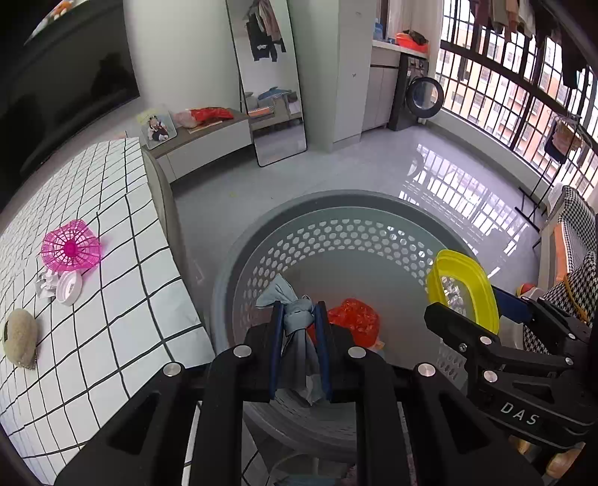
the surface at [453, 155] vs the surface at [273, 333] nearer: the surface at [273, 333]
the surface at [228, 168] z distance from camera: 1.48 m
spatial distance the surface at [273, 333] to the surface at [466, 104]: 3.06 m
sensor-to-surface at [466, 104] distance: 1.70 m
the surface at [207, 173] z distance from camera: 1.45 m
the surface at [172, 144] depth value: 1.05 m
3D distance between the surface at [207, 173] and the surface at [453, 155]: 2.23 m
